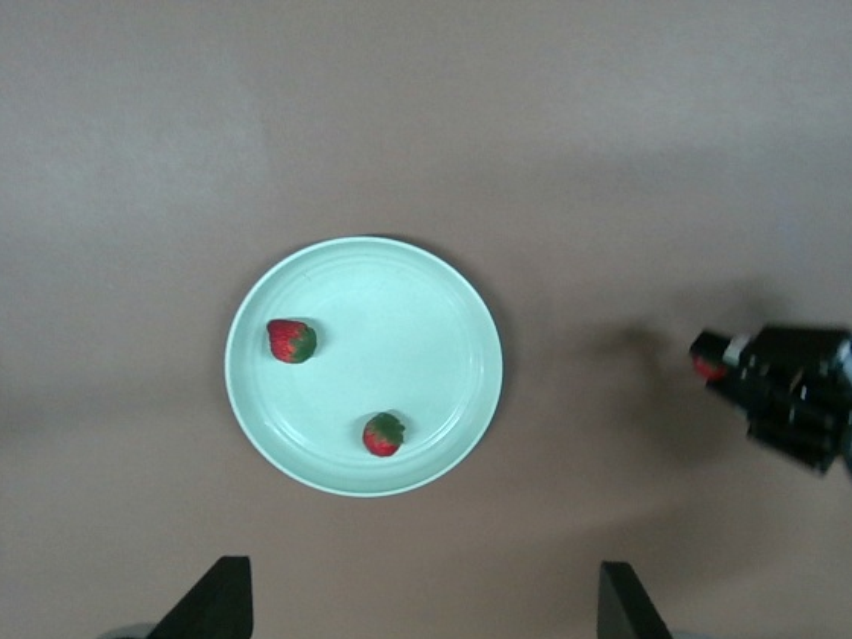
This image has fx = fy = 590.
If held right in front of the wrist camera, which would block more of the view, the pale mint-green plate near (406, 333) or the small red strawberry near (292, 335)?
Answer:
the pale mint-green plate
Is the small red strawberry near (292, 335) closer to the image's left edge than to its right edge?
Answer:
yes
Which would need a smaller patch of clear table to be put down, the small red strawberry near (292, 335) or the pale mint-green plate near (406, 333)?
Answer:
the small red strawberry
